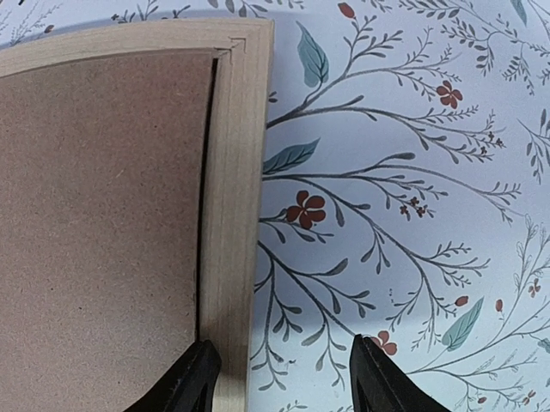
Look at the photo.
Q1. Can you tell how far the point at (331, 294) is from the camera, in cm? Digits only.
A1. 12.1

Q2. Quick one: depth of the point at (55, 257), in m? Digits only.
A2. 0.094

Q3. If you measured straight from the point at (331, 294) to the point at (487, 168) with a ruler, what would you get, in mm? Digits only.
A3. 100

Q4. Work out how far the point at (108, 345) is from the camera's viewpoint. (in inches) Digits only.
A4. 3.8

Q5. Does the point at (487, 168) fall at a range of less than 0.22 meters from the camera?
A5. yes

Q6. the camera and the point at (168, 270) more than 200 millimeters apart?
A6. no

